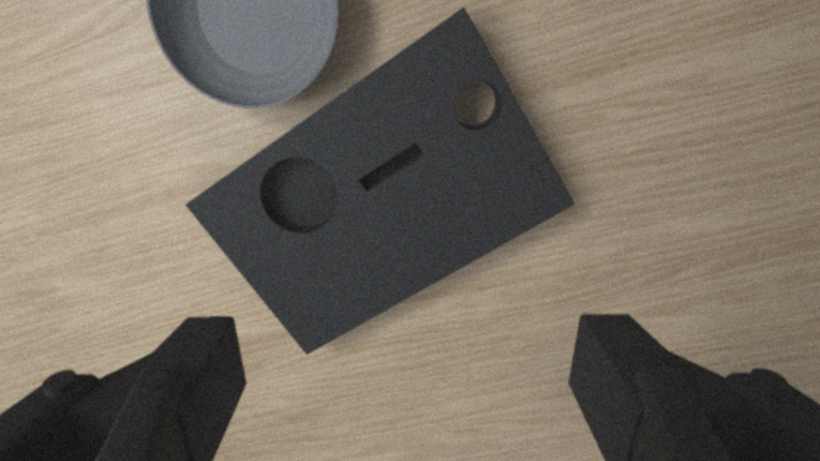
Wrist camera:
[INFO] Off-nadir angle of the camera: 19 deg
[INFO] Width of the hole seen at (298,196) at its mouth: 4 cm
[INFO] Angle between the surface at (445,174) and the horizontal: 0 deg
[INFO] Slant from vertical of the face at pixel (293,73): 54 deg
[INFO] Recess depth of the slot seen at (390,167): 1 cm
